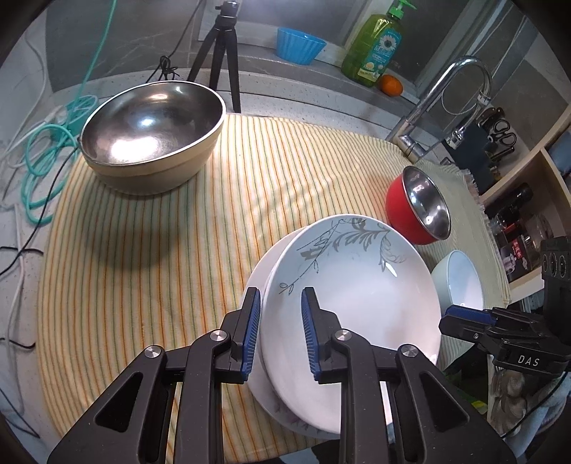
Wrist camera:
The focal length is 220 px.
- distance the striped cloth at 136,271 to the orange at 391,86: 26.3 inches
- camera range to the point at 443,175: 17.3 inches
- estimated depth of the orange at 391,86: 17.1 inches
